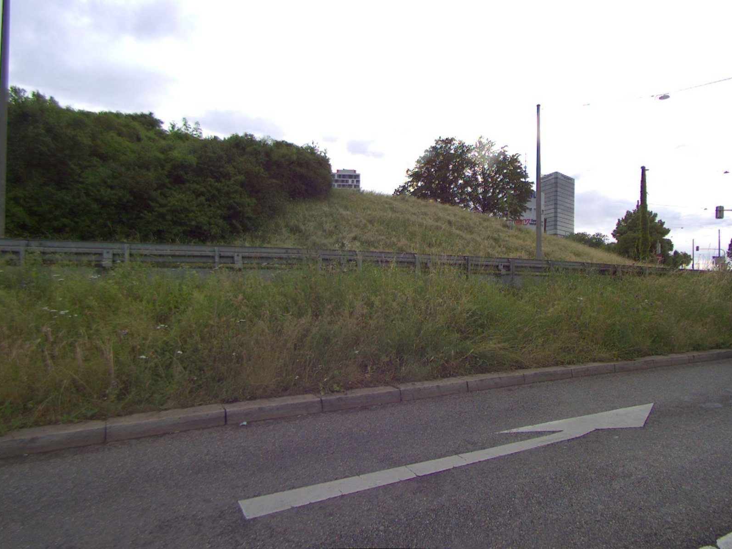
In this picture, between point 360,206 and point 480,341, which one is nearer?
point 480,341

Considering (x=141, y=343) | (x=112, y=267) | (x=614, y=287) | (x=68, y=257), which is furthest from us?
(x=614, y=287)

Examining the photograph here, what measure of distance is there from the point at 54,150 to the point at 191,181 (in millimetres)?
5532

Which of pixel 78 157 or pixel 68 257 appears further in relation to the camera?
pixel 78 157

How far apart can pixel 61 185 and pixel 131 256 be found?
1711 cm

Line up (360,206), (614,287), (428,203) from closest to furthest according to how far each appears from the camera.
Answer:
(614,287), (360,206), (428,203)

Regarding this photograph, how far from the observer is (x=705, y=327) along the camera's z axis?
8.87 metres

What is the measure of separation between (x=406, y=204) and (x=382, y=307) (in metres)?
31.5

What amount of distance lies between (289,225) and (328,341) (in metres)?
21.9

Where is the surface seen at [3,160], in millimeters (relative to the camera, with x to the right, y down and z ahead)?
(-14699, -4443, 18837)

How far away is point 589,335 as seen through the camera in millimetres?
7627

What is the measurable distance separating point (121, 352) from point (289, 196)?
28477 millimetres

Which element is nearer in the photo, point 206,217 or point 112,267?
point 112,267

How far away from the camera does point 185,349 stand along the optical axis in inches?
217

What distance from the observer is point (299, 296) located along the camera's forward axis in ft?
22.6

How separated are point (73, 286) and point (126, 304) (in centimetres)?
87

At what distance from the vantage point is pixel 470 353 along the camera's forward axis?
6535mm

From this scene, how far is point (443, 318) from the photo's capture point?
23.5 ft

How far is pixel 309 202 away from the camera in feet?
105

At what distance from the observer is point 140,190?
20506mm

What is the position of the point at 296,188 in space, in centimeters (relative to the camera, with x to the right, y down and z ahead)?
(-510, -604, 3327)

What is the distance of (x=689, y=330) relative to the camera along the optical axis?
28.8ft

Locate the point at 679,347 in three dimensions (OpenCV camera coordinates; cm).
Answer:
(584, 130, 819)
